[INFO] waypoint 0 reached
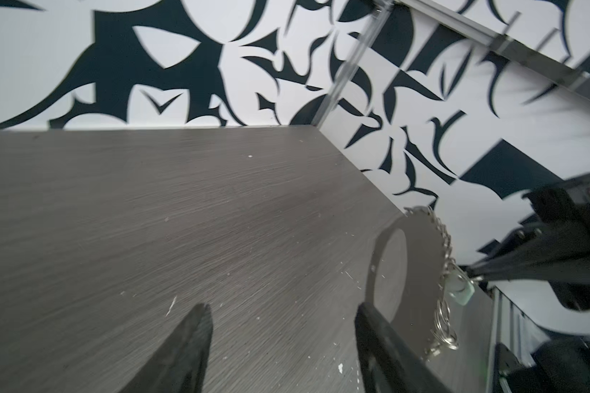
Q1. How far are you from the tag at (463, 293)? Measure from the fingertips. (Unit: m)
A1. 0.202

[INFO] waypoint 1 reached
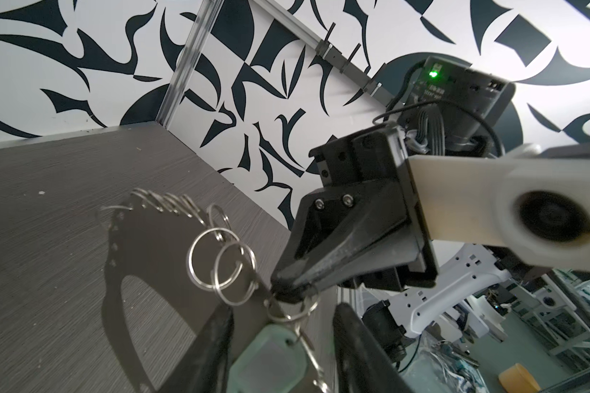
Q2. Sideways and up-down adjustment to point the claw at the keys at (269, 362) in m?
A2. 0.004 to the left and 0.017 down

